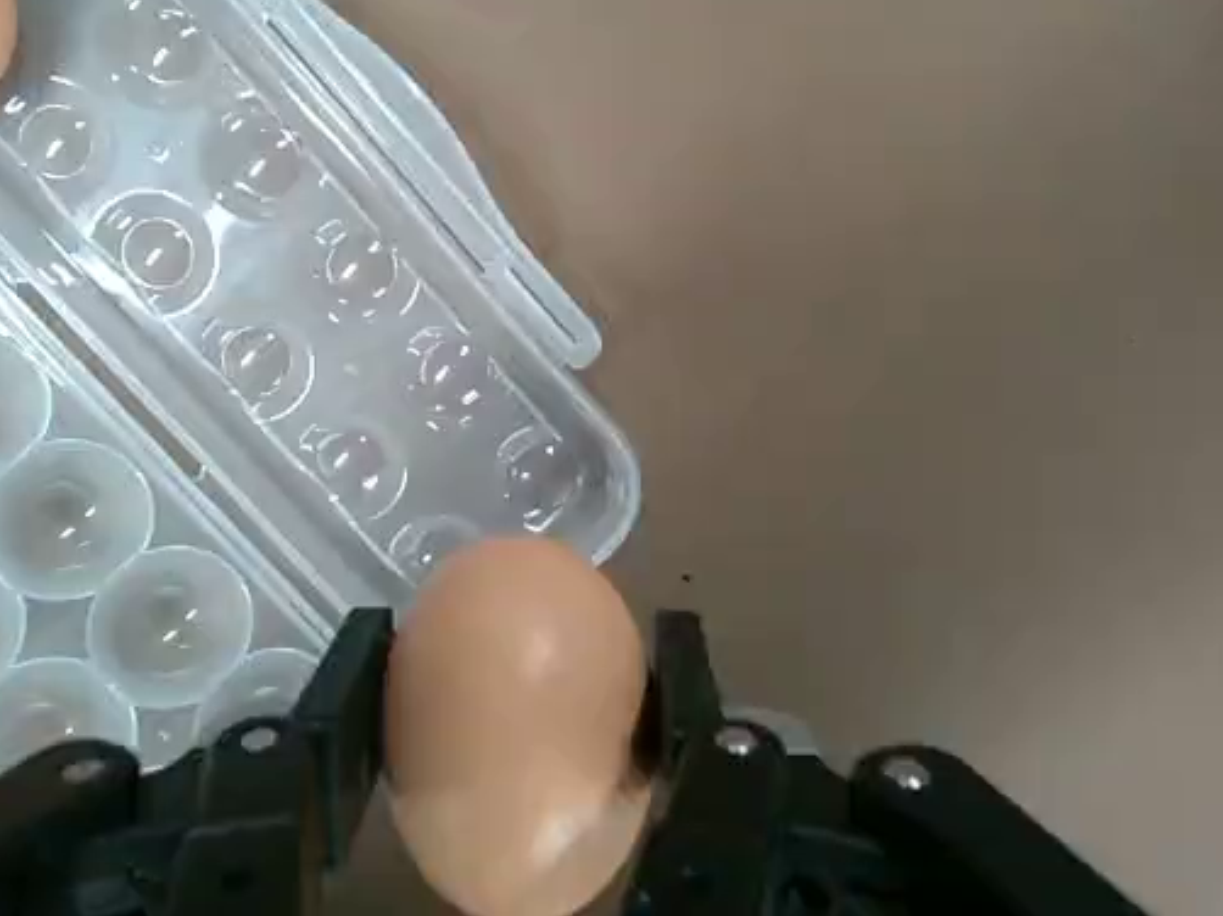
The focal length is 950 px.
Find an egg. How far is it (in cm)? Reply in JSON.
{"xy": [515, 751], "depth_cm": 12.8}
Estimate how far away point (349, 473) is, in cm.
32.8
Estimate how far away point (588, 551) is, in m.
0.330
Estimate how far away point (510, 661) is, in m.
0.132
